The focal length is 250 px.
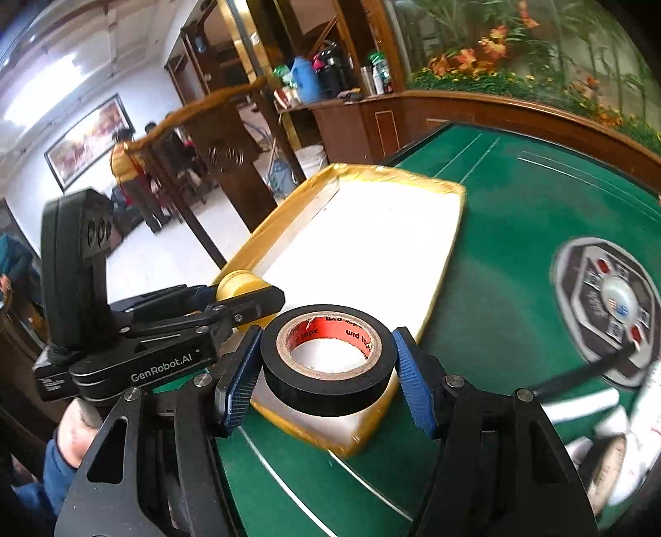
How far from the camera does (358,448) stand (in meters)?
0.145

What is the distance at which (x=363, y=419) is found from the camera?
14.1cm

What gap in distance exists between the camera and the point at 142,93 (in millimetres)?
2720

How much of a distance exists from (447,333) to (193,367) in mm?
182

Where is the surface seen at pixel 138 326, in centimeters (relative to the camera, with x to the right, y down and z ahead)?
(-11.6, 3.5, 12.3)

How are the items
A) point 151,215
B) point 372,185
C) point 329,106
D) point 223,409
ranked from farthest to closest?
point 151,215 > point 329,106 > point 372,185 > point 223,409

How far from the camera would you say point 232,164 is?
66.7 cm

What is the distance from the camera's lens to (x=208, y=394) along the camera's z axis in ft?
0.219

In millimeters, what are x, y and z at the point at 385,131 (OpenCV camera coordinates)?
(375, -898, 1450)

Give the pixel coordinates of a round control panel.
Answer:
(612, 306)

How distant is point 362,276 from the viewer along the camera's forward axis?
0.798 ft

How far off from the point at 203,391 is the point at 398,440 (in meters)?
0.139

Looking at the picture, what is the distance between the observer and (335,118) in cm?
156.2

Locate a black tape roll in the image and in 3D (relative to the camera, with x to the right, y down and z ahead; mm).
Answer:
(329,374), at (1, 40, 92)

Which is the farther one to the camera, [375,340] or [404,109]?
[404,109]

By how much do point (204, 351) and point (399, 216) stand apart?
0.245m

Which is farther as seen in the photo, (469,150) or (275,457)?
(469,150)

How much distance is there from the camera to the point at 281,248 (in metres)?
0.279

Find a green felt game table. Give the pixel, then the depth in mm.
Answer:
(517,231), 235 mm

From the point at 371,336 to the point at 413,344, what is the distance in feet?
0.069
